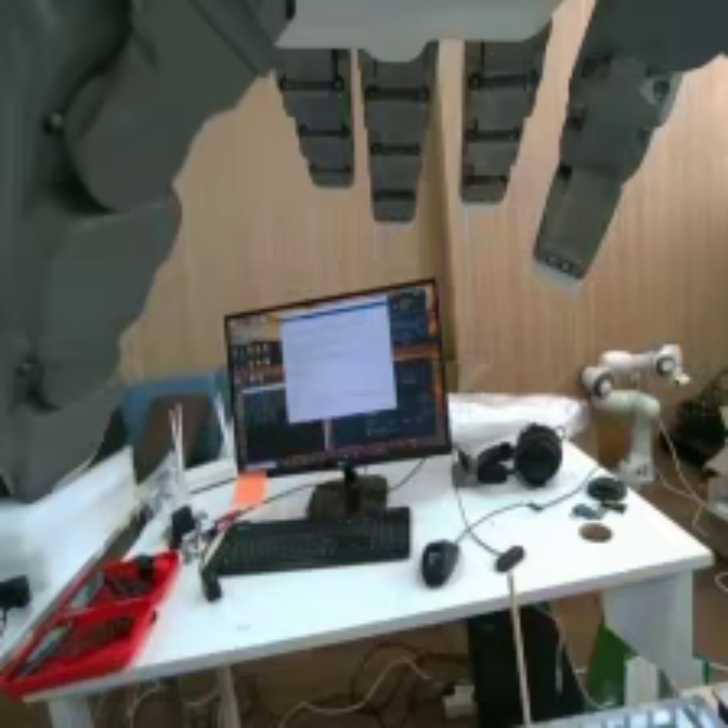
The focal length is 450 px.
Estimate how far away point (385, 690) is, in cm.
149.4
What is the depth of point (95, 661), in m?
0.679
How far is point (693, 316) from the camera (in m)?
2.614
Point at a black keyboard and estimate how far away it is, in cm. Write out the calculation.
Pixel: (245, 547)
Edge pixels: (214, 552), (408, 533)
Size in the image = sqrt((408 - 214)^2 + (552 - 533)^2) = 195 px
Actual size: about 39.7 cm
Distance = focal length * actual size / size in the image = 450 * 39.7 / 195 = 91.6 cm
